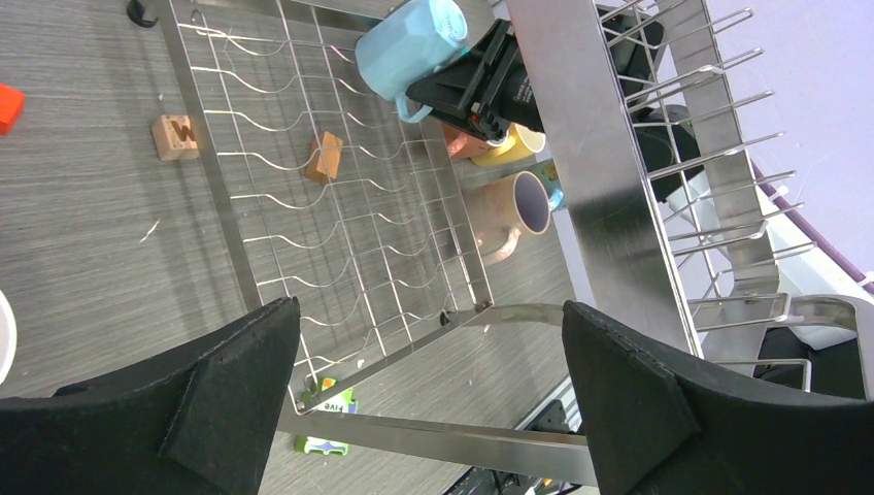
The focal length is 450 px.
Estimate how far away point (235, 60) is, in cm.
45.1
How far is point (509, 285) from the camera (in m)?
0.721
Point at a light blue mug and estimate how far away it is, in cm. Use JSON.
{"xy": [413, 41], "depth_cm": 44.5}
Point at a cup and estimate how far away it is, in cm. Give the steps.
Location: (508, 205)
Edge pixels: (498, 180), (519, 241)
Span in pixels = √((519 − 498)² + (241 − 180)²) = 65 px
Physical span ≈ 8.4 cm
Distance = focal length × physical span / span in pixels = 450 × 8.4 / 65 = 58.2 cm
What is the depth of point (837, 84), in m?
0.600
